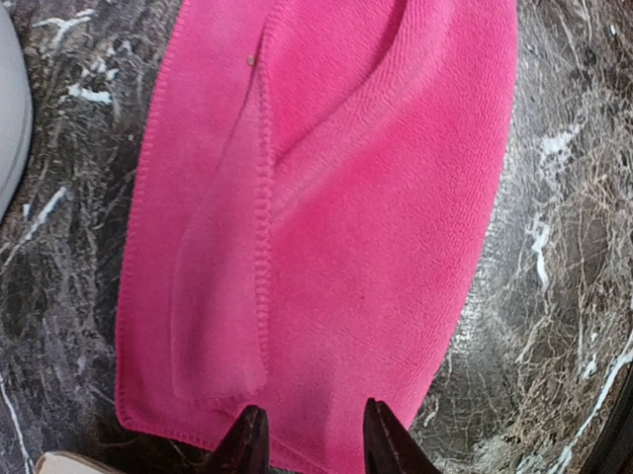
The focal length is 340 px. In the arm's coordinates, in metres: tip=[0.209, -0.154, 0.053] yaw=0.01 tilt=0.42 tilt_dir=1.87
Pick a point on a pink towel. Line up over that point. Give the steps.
Pink towel: at (326, 135)
Where the gripper would land: (326, 372)
Error right in the image ≈ 0.002 m
Error up in the image ≈ 0.090 m
Image right, in the arm's axes = (cos(yaw), sin(yaw)) = (cos(0.01), sin(0.01)) = (1.000, 0.010)
Image up, in the arm's axes = (-sin(yaw), cos(yaw)) = (-0.010, 1.000)
Move = error right × image right + error up × image up = 0.002 × (1.000, 0.010) + 0.090 × (-0.010, 1.000) = (0.001, 0.090) m
Goal = tip + move = (0.209, -0.154) + (0.001, 0.090) = (0.210, -0.064) m
Distance to move = √(0.001² + 0.090²) = 0.090 m
Lined up before moving (within 0.02 m)? 0.090 ≥ 0.02, so no
